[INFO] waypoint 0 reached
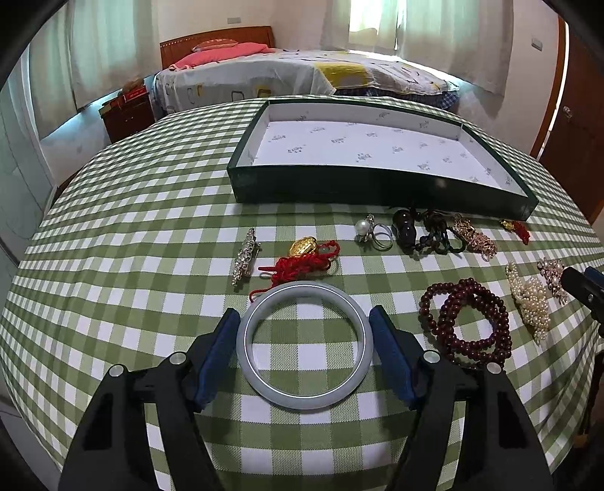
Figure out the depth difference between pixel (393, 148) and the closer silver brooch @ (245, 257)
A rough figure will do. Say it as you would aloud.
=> Twelve centimetres.
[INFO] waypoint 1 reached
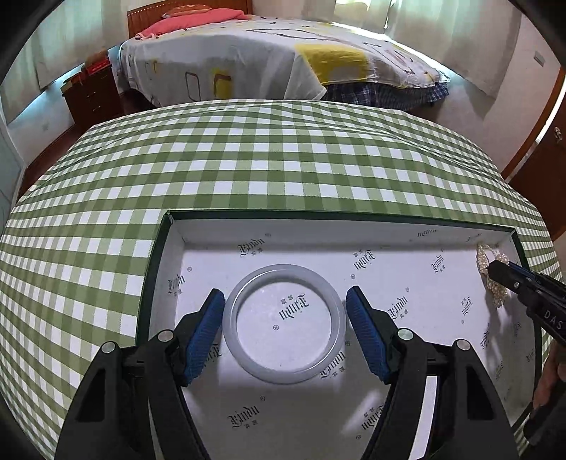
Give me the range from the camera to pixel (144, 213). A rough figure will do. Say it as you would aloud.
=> Fifteen centimetres.
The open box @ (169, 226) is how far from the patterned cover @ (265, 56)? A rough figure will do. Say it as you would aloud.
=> Thirty-eight centimetres.
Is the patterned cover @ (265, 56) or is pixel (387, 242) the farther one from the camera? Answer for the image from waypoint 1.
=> The patterned cover @ (265, 56).
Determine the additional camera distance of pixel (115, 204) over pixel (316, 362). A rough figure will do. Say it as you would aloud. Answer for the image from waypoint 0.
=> Nine centimetres.
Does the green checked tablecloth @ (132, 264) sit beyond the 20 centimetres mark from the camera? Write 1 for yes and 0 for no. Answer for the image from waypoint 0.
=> 0
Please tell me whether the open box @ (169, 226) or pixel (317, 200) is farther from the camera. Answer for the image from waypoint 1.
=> Pixel (317, 200).
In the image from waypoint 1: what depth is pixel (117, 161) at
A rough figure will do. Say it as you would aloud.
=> Eighteen centimetres.
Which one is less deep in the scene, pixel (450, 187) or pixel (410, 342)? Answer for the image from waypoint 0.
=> Pixel (410, 342).
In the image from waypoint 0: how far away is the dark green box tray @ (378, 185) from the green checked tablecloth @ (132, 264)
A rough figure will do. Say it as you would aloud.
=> Twenty centimetres.
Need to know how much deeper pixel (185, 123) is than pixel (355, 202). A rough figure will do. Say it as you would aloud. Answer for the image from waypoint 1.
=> Four centimetres.
